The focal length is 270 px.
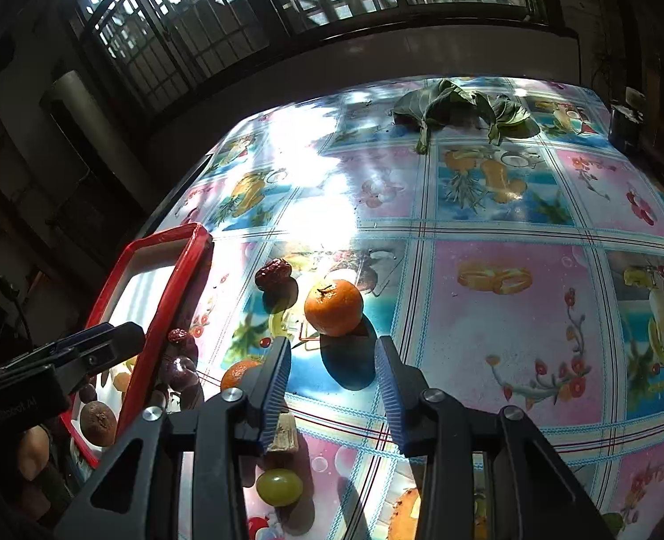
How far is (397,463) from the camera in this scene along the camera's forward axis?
0.375ft

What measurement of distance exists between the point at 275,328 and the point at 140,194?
6.293 feet

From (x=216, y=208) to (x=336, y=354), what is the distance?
11.31 inches

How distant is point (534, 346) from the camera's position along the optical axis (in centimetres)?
12.2

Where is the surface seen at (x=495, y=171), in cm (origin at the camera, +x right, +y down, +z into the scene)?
(15.6, -9.5, 21.5)

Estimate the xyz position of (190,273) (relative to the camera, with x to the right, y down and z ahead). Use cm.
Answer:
(-14.9, 0.3, 26.0)

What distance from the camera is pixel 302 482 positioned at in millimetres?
114

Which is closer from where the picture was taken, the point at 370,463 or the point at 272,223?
the point at 370,463

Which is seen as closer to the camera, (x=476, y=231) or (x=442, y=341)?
(x=442, y=341)

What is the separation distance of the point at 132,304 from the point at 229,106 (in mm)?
1338

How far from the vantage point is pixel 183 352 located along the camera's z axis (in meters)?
0.214

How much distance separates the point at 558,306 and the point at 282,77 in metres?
1.375

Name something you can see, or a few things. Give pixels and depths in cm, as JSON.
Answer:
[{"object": "pale chunk", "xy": [283, 433], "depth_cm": 12.4}, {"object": "orange", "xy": [333, 307], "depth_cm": 15.4}, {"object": "red date", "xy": [272, 272], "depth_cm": 20.7}, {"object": "grape", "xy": [279, 487], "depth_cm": 10.6}]

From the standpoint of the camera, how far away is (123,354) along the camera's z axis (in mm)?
105

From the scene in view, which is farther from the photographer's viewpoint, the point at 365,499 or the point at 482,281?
the point at 482,281

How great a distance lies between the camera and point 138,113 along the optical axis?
139.8 cm

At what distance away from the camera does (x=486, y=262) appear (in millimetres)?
166

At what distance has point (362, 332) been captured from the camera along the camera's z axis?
170mm
